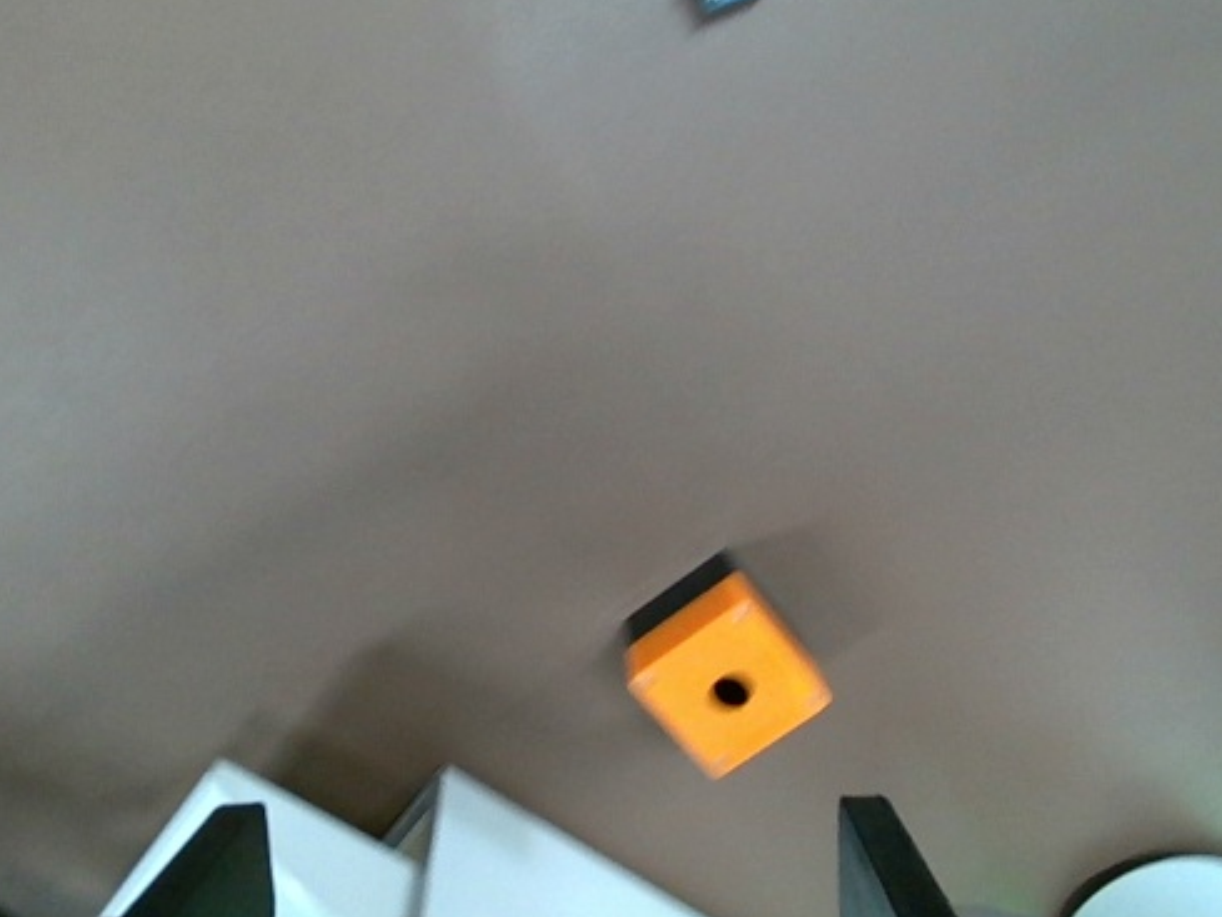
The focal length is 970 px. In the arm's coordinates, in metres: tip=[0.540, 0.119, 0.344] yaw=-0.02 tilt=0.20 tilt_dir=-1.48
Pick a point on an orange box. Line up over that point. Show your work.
Orange box: at (725, 688)
Spot straight below the gripper: (573, 369)
Error right in the image ≈ 0.075 m
Error up in the image ≈ -0.159 m
Image right, in the arm's axes = (cos(yaw), sin(yaw)) = (cos(-0.02), sin(-0.02)) = (1.000, -0.020)
Image up, in the arm's axes = (-sin(yaw), cos(yaw)) = (0.020, 1.000)
Move = error right × image right + error up × image up = 0.075 × (1.000, -0.020) + (-0.159) × (0.020, 1.000) = (0.072, -0.161) m
Target = tip + move = (0.540, 0.119) + (0.072, -0.161) = (0.612, -0.042) m
Distance to move = √(0.072² + (-0.161)²) = 0.176 m
Already lined up (within 0.02 m)? 0.176 ≥ 0.02, so no
